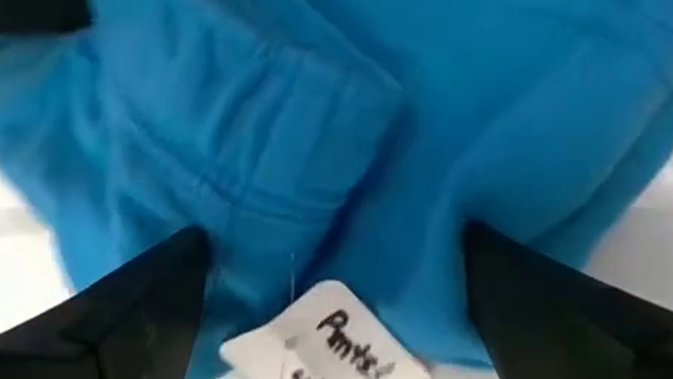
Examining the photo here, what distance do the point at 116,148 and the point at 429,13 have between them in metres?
0.089

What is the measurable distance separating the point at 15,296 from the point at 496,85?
18.9 cm

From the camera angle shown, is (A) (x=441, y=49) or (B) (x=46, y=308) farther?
(B) (x=46, y=308)

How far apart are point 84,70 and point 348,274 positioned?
10.3 centimetres

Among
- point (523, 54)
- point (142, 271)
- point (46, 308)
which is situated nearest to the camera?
point (142, 271)

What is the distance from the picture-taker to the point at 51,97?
142 millimetres

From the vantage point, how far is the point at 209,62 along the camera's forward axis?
0.115 meters

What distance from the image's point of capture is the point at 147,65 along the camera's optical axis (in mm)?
121

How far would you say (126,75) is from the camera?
123mm

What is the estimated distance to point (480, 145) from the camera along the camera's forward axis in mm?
114

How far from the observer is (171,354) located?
80 mm

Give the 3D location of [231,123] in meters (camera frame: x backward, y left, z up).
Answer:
(-0.114, 0.026, 0.016)

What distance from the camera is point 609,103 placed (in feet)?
0.350

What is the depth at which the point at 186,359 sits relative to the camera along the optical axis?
8.9 centimetres

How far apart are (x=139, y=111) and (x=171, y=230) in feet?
0.108

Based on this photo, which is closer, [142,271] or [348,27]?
[142,271]

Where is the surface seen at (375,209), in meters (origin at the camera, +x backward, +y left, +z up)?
(-0.123, -0.009, -0.005)

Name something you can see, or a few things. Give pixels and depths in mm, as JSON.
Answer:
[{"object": "white label", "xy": [321, 350], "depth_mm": 119}, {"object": "cloth", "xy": [404, 76], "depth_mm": 121}]
